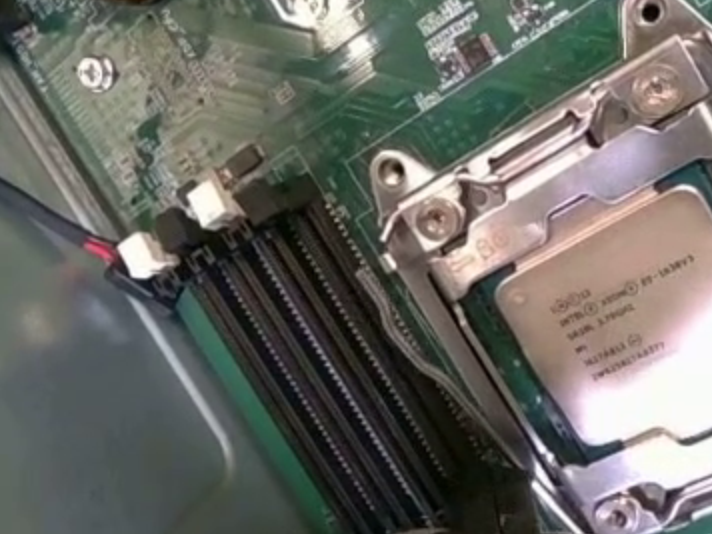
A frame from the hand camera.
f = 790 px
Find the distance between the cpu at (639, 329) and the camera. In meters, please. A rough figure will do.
0.14
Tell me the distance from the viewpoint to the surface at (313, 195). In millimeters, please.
162
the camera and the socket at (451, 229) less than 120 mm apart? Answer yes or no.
no
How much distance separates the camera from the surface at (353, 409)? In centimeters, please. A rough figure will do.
17
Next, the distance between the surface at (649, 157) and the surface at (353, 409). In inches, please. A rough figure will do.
3
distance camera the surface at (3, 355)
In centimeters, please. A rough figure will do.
15
